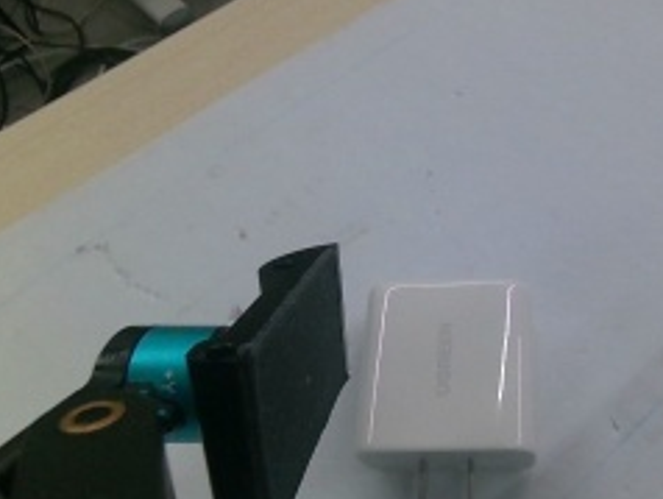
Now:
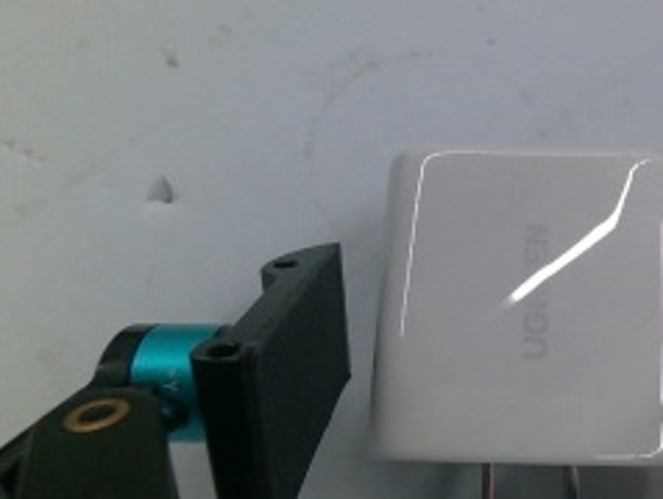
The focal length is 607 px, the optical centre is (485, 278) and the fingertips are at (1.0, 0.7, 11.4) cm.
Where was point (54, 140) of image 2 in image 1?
[172, 287]
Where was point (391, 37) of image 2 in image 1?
[376, 213]
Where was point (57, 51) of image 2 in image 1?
[174, 232]
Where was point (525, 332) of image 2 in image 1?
[438, 381]
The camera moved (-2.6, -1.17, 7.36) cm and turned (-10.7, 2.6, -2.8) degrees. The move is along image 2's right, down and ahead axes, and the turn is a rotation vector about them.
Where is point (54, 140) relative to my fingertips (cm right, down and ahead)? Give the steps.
Match in image 1: (172, 287)
Lens distortion: small
With the camera's turn undone = (172, 287) rotated by (10.7, -2.6, 2.8) degrees = (133, 155)
Parallax in x = 133 − 54 = 79 px
Pixels from centre = 133 − 485 = -352 px
Depth = (focal length × move right − pixels from centre × move ahead) / parallax = (607 × (-2.6) − (-352) × 7.36) / 79 = (-1578.2 − (-2590.72)) / 79 = 1012.52 / 79 = 12.8 cm
Right of the camera = (x − centre x) × depth / focal length = (54 − 485) × 12.8 / 607 = -9.1 cm
Down from the camera = (y − centre y) × depth / focal length = (140 − 278) × 12.8 / 607 = -2.9 cm
From the fingertips = (right, down, depth) − fingertips = (-9.1, -2.9, 12.8) − (1.0, 0.7, 11.4) = (-10.1, -3.6, 1.4) cm
Between the fingers? no
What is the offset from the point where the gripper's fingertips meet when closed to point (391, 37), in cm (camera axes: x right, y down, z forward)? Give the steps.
Match in image 1: (376, 213)
Lens distortion: small
With the camera's turn undone = (376, 213) rotated by (10.7, -2.6, 2.8) degrees = (349, 87)
Parallax in y = 87 − 37 = 50 px
Pixels from centre = 87 − 278 = -191 px
Depth = (focal length × move down − pixels from centre × move ahead) / parallax = (607 × (-1.17) − (-191) × 7.36) / 50 = (-710.19 − (-1405.76)) / 50 = 695.57 / 50 = 13.9 cm
Right of the camera = (x − centre x) × depth / focal length = (391 − 485) × 13.9 / 607 = -2.2 cm
Down from the camera = (y − centre y) × depth / focal length = (37 − 278) × 13.9 / 607 = -5.5 cm
From the fingertips = (right, down, depth) − fingertips = (-2.2, -5.5, 13.9) − (1.0, 0.7, 11.4) = (-3.2, -6.2, 2.5) cm
Between the fingers? no
